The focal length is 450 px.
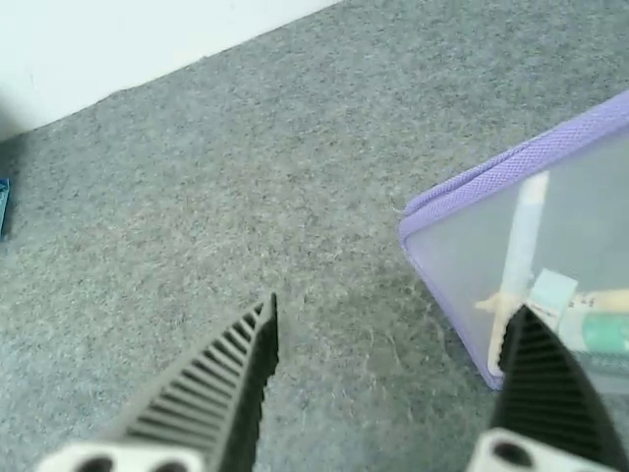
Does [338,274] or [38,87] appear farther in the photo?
[38,87]

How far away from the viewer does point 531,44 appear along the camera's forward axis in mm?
375

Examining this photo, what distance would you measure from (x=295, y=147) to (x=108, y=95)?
0.21m

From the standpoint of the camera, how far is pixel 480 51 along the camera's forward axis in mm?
378

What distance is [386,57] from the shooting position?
1.280 feet

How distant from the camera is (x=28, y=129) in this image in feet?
1.45

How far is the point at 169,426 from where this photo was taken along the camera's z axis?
0.09 m

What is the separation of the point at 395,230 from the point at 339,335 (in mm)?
85

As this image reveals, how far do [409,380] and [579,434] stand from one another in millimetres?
203

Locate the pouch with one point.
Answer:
(532, 237)

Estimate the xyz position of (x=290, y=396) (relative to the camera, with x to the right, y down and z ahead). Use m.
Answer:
(-0.010, 0.104, 0.280)

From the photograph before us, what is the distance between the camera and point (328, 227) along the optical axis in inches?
13.07

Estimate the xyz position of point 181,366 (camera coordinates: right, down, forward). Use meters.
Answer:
(-0.028, 0.031, 0.101)

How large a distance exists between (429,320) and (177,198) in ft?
0.72

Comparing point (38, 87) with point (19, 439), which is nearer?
point (19, 439)

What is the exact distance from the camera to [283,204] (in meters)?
0.36

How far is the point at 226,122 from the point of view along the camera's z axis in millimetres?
393
